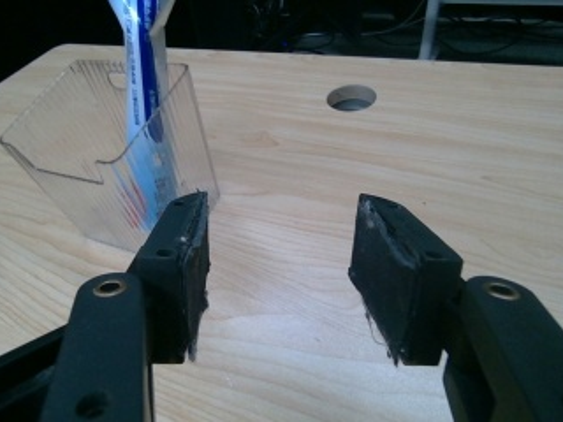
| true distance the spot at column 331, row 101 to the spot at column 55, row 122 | 27.3 cm. |
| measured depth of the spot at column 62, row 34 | 82.4 cm. |
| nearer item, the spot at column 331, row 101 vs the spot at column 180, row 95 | The spot at column 180, row 95. |
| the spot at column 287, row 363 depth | 22.4 cm. |
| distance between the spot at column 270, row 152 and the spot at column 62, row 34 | 75.7 cm. |
